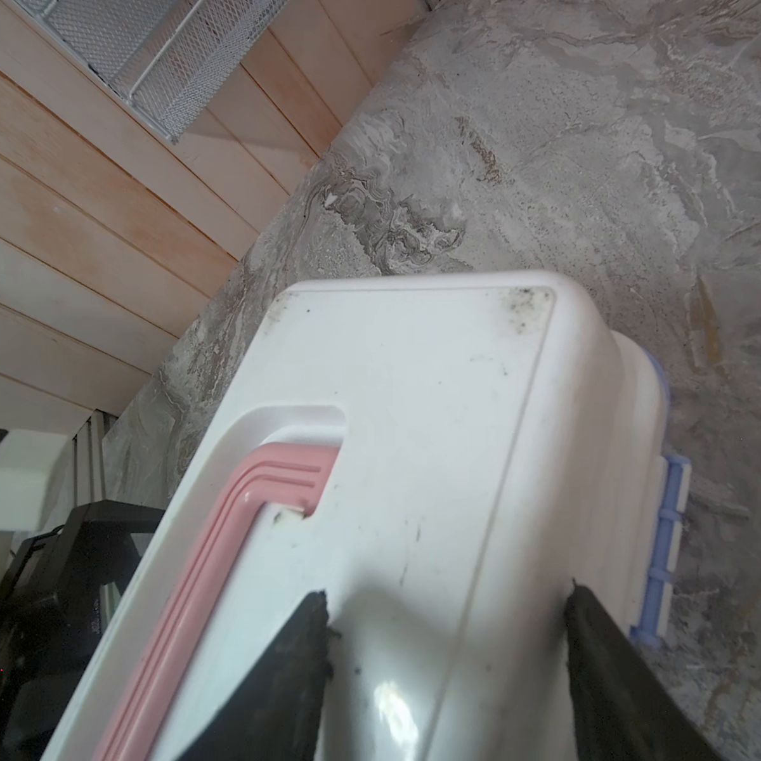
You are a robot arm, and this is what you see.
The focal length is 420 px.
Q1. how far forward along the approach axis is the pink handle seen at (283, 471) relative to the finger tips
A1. 4.0 cm.

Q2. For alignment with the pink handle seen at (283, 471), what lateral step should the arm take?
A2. 4.5 cm left.

